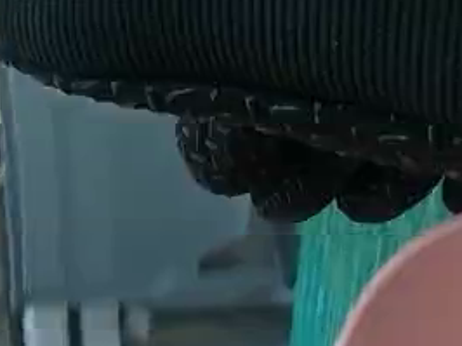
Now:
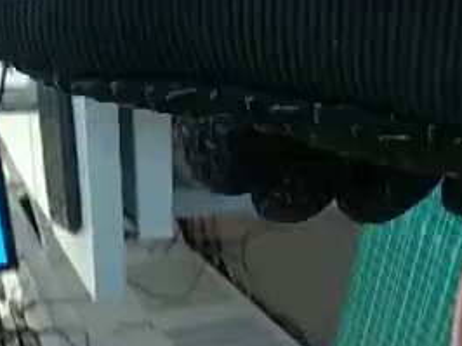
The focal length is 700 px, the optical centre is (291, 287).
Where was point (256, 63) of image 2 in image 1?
on the gripper
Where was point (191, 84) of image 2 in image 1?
on the gripper
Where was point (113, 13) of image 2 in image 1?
on the gripper
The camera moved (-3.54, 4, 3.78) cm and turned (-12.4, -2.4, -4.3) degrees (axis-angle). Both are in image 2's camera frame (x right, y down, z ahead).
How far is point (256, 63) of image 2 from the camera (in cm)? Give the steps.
Same point in image 1: it moves with the camera, so can't triangulate
Depth by eye ≈ 7.0 cm
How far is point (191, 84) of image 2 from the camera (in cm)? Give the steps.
Same point in image 1: it moves with the camera, so can't triangulate
Depth by eye ≈ 7.5 cm
